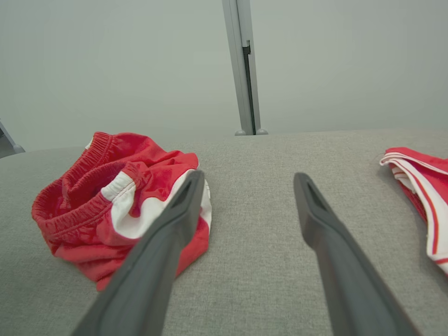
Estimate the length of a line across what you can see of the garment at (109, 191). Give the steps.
True span ≈ 14.7 cm
Endpoints: (59, 257), (150, 139)
Apparent span = √((150 − 59)² + (257 − 139)²) = 149 px
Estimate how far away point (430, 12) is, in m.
0.52
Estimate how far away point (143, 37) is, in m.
0.63
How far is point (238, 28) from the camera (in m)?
0.60
